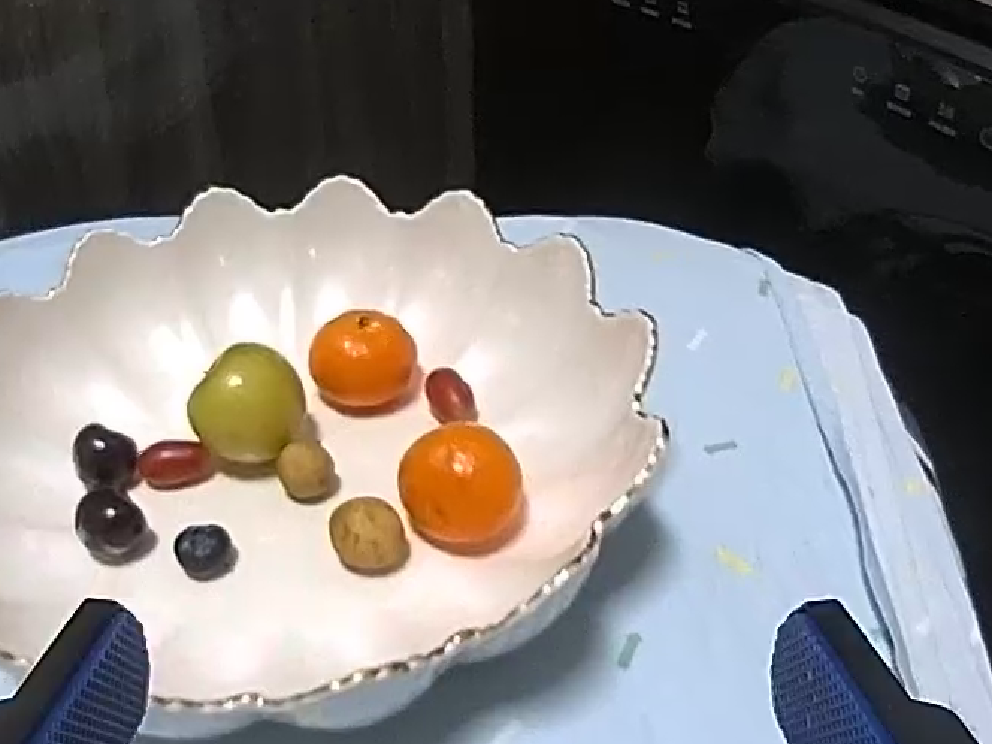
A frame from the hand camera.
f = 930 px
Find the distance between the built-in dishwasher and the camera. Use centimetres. The range from the camera to the built-in dishwasher is 39.3 centimetres.
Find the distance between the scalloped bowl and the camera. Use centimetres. The range from the camera to the scalloped bowl is 30.2 centimetres.
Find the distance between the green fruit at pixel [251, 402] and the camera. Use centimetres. The range from the camera to the green fruit at pixel [251, 402] is 35.0 centimetres.
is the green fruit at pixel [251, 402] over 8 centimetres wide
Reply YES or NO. NO.
